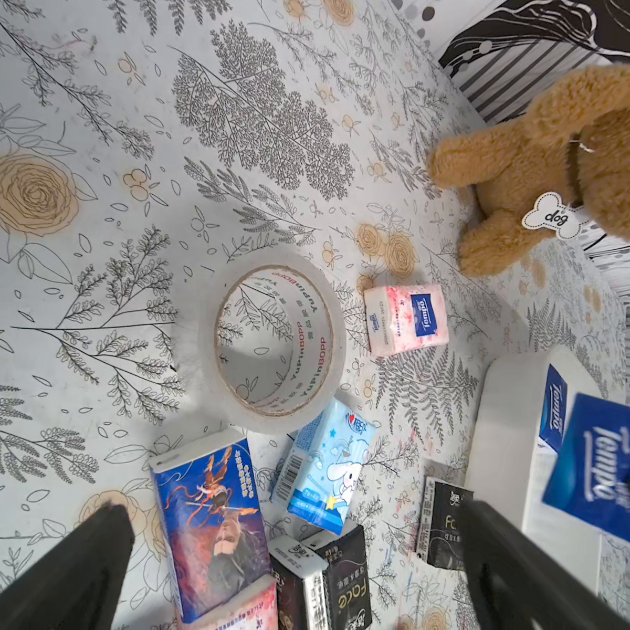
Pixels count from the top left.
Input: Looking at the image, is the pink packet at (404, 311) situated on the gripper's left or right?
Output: My answer: right.
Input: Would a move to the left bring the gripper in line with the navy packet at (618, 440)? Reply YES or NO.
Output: NO.
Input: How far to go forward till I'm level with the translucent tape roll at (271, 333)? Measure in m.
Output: Still 0.156 metres.
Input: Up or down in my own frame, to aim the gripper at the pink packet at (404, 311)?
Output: In the gripper's own frame, the vertical direction toward the pink packet at (404, 311) is down.
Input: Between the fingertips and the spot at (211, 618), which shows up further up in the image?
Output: The fingertips are further up in the image.
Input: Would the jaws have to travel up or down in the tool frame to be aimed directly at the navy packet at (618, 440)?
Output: In the gripper's own frame, pointing straight at the navy packet at (618, 440) requires the gripper to move down.
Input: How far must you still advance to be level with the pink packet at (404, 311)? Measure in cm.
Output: 19.3 centimetres along the approach axis.
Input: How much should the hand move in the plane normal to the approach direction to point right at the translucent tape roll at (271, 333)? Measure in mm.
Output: The gripper should go 10 millimetres to the left and 35 millimetres down.
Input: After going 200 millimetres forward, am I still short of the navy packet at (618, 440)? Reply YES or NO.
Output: NO.
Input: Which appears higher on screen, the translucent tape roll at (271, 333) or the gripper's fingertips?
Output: In the photo, the translucent tape roll at (271, 333) appears higher than the gripper's fingertips.
